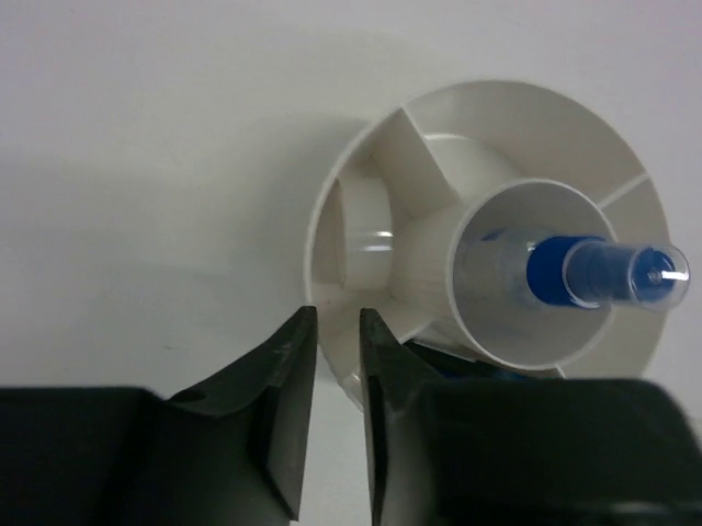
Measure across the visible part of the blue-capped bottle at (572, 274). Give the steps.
Physical span ≈ 2.1 cm
Edges: (572, 306), (574, 235)
Span in the image = sqrt((574 - 572)^2 + (306 - 235)^2) = 71 px
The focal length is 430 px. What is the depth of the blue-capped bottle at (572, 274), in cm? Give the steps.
Depth = focal length * physical span / span in the image = 430 * 2.1 / 71 = 12.7 cm
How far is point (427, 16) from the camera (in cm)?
24.9
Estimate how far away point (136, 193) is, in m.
0.23
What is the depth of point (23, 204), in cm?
22.4
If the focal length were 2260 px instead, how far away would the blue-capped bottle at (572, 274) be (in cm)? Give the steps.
Depth = focal length * physical span / span in the image = 2260 * 2.1 / 71 = 66.8 cm
